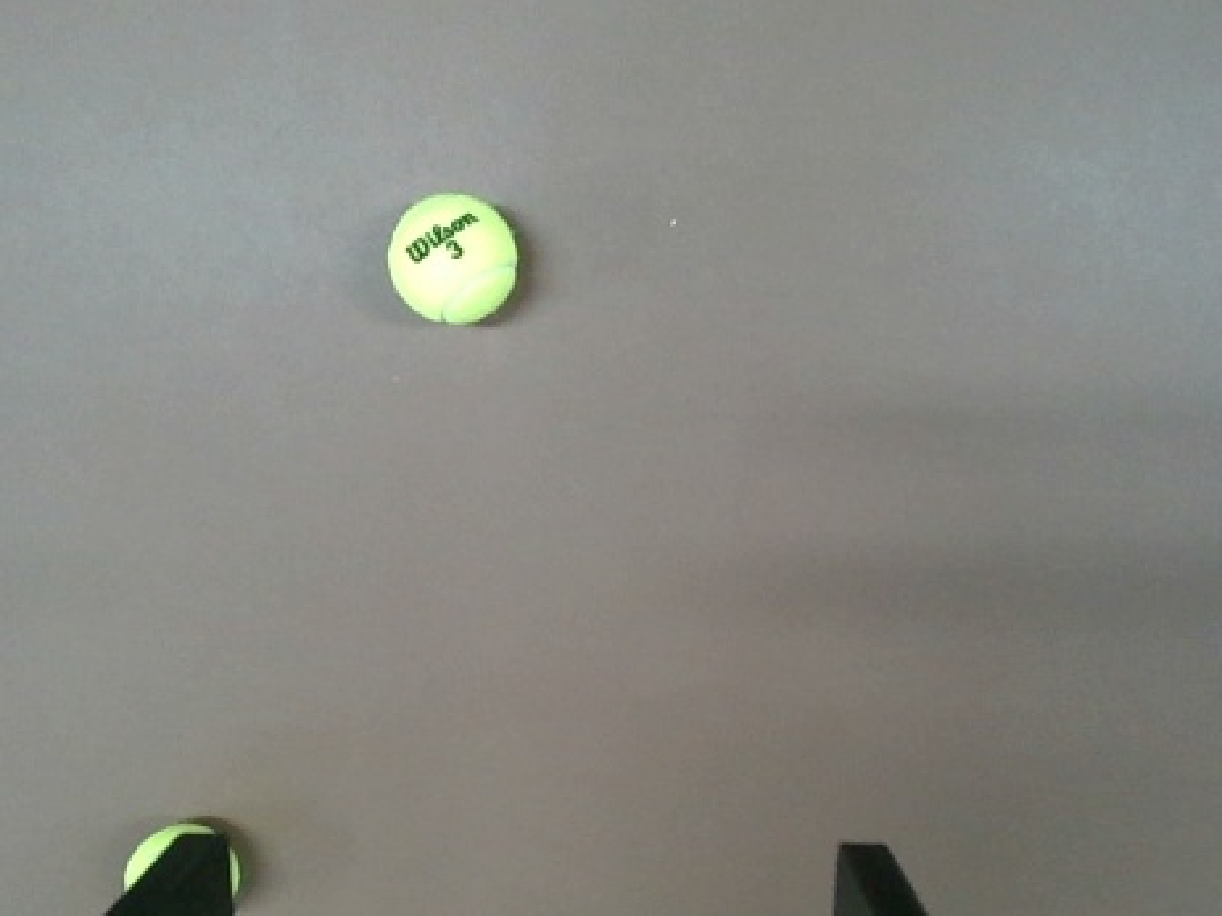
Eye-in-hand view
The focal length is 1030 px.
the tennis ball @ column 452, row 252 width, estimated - 3 inches.
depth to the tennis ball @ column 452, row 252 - 21 inches.
